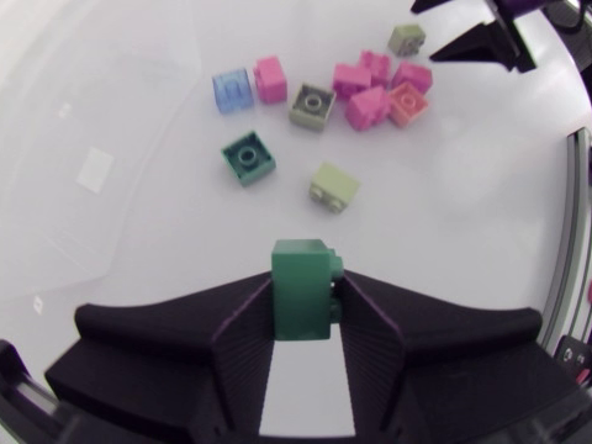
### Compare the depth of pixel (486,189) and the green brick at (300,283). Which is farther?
Pixel (486,189), by depth.

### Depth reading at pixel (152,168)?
It's 22.5cm away.

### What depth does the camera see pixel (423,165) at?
Looks like 22.9cm.

